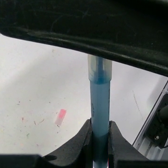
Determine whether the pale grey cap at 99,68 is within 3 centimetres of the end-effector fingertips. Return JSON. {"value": false}
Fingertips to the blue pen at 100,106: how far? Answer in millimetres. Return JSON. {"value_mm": 46}
